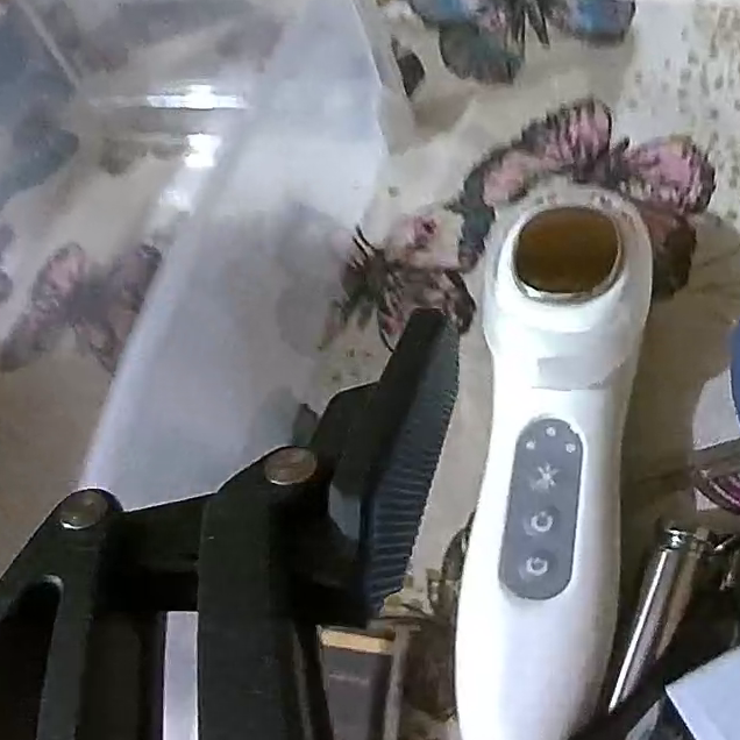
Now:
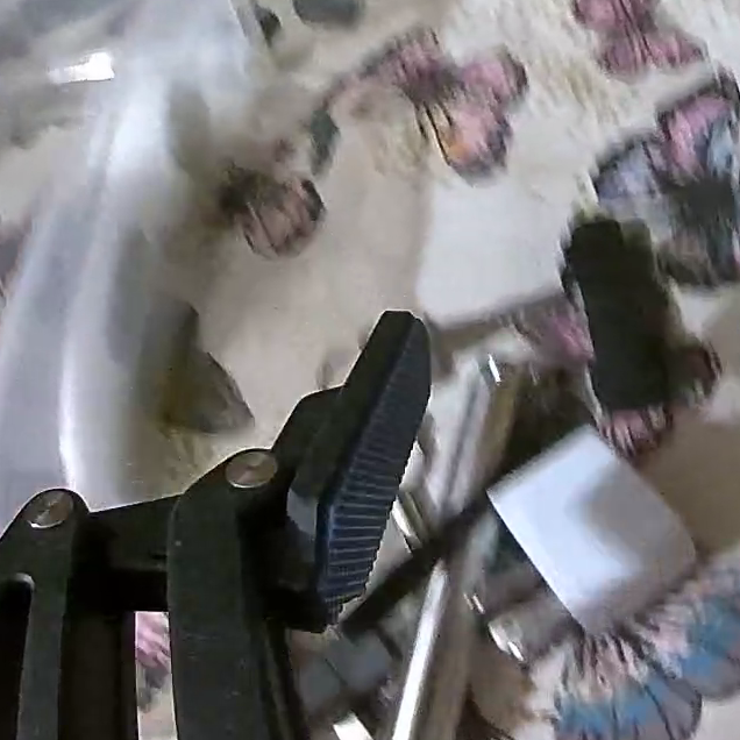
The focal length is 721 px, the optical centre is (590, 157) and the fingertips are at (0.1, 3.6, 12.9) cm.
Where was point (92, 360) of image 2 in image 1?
[188, 436]
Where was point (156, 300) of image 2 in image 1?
[268, 389]
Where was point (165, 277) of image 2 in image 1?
[281, 362]
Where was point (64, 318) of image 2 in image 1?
[155, 381]
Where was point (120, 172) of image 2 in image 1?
[228, 222]
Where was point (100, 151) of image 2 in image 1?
[204, 193]
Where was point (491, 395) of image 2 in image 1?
[667, 559]
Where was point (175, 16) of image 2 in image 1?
[299, 44]
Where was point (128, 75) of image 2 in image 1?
[242, 106]
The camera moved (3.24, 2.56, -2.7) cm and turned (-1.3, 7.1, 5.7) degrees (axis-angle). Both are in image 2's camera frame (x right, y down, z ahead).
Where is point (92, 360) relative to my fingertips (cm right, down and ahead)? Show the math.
Same point in image 1: (188, 436)
Lens distortion: too large to triangulate
Depth by eye ≈ 15.4 cm
Right of the camera ≈ -13.4 cm
Down from the camera ≈ 5.5 cm
From the fingertips = (right, down, depth) − fingertips = (-13.4, 5.5, 15.4) − (0.1, 3.6, 12.9) = (-13.5, 1.9, 2.5) cm
Between the fingers? no
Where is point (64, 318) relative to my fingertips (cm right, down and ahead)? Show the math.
Same point in image 1: (155, 381)
Lens distortion: too large to triangulate
Depth by eye ≈ 15.5 cm
Right of the camera ≈ -14.4 cm
Down from the camera ≈ 4.4 cm
From the fingertips = (right, down, depth) − fingertips = (-14.4, 4.4, 15.5) − (0.1, 3.6, 12.9) = (-14.5, 0.8, 2.6) cm
Between the fingers? no
